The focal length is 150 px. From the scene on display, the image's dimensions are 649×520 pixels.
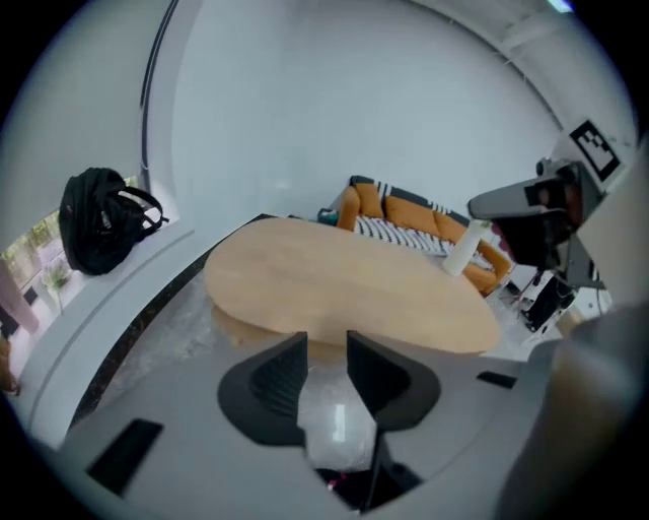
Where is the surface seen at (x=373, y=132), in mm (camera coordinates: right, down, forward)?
(437, -1126, 1098)

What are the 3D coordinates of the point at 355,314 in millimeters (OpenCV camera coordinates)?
(67, 119, 317)

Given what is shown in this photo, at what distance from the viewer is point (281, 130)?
1.123m

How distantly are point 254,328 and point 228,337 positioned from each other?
20.40 inches

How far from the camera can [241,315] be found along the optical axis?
257mm

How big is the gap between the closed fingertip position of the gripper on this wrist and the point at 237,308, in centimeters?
23.7

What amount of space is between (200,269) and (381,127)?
182.2 cm

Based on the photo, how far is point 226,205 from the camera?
0.952 meters

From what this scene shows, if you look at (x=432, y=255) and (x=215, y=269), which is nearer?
(x=215, y=269)

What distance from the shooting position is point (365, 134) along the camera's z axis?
3.663 ft

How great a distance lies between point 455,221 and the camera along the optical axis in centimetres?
128.9

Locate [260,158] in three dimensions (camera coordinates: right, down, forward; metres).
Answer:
(-0.560, -0.877, 1.142)

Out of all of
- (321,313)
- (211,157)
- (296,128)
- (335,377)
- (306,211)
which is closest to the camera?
(321,313)

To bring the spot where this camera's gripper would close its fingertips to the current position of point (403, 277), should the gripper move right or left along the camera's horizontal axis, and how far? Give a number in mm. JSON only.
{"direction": "right", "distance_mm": 247}

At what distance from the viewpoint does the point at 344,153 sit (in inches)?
48.61

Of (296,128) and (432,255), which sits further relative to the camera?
(296,128)

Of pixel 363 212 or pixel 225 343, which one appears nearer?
pixel 225 343

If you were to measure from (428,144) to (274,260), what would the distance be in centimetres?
168.0

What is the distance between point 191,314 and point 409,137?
2.064 m

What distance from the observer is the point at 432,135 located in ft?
3.323

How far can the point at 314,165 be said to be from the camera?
1.309 metres

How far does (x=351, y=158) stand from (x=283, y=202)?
0.798m

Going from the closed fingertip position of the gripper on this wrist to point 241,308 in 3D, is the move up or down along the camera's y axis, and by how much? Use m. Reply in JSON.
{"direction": "down", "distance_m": 0.041}

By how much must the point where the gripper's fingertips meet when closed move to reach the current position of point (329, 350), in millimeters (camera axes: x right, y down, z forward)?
(1, 121, 157)

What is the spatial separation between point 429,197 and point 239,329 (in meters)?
1.828

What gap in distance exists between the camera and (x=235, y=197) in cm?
102.9

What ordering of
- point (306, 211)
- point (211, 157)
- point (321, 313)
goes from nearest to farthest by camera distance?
1. point (321, 313)
2. point (211, 157)
3. point (306, 211)
